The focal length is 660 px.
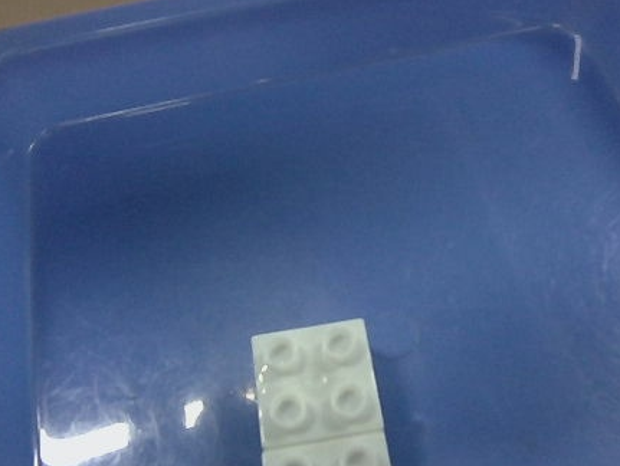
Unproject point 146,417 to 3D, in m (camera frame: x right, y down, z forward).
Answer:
(-0.048, 0.054, 0.195)

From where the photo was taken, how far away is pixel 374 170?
0.24m

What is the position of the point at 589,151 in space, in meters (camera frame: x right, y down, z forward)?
(0.099, -0.029, 0.234)

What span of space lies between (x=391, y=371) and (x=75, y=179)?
0.440 feet

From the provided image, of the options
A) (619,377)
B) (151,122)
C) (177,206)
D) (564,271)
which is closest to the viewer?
(619,377)

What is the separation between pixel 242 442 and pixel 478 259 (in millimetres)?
94

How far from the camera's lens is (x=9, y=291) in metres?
0.21

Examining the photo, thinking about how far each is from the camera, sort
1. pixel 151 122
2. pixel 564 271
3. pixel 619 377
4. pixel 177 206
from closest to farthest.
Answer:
pixel 619 377
pixel 564 271
pixel 177 206
pixel 151 122

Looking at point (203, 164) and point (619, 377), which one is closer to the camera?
point (619, 377)

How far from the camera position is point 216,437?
7.48 inches

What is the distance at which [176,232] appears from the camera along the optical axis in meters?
0.23

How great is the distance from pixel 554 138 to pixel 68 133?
0.18 metres

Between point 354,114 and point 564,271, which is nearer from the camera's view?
point 564,271

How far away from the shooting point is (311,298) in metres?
0.21

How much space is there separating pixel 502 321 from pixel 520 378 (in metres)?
0.02

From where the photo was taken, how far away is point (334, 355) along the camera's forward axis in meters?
0.18

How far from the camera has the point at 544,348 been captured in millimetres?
196

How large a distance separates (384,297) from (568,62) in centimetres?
12.5

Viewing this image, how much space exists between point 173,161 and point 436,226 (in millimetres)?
98

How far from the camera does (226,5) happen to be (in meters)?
0.24

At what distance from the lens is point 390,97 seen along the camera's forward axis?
25.6cm

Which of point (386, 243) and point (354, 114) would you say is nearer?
point (386, 243)

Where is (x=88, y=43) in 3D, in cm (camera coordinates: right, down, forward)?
(-7.8, -6.6, 24.1)
